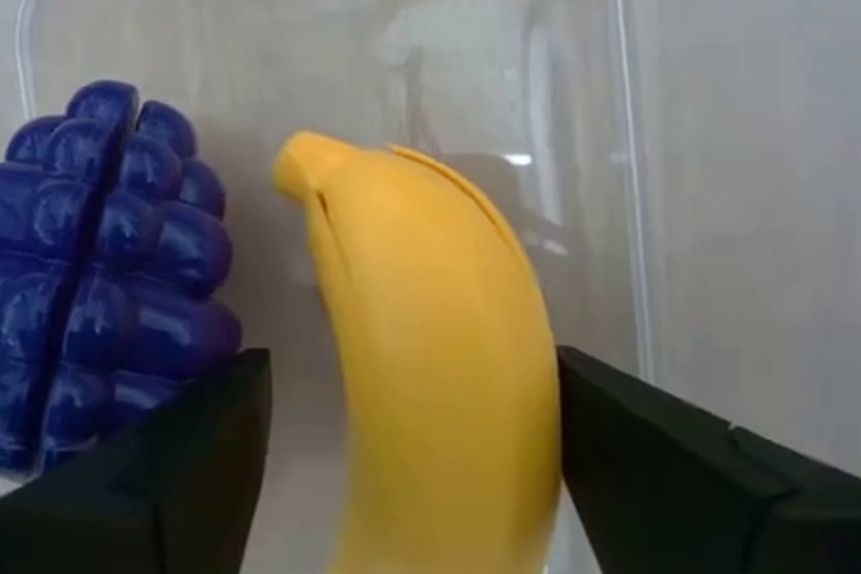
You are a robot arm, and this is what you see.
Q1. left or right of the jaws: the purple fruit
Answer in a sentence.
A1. With the gripper as reference, the purple fruit sits to the left.

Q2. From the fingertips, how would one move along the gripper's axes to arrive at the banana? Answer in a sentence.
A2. Measured from the fingertips in the gripper frame, the banana lies 0.1cm to the right, 1.4cm up and 1.9cm back.

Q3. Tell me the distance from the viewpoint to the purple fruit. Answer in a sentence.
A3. The distance from the camera to the purple fruit is 8.2cm.

